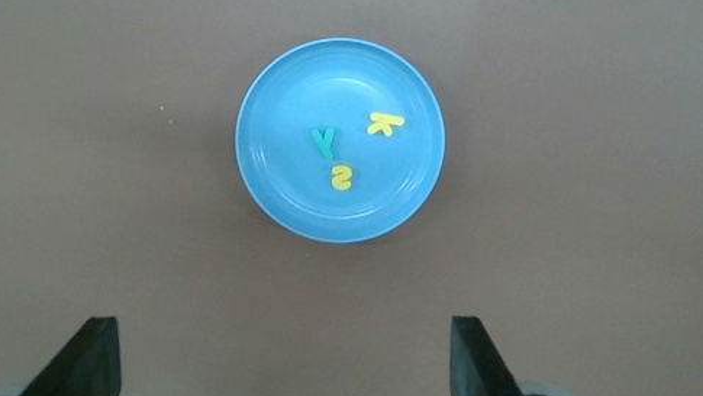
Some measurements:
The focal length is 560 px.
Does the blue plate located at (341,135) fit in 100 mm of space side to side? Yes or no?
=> No
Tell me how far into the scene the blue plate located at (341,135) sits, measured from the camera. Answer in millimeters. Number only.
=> 552
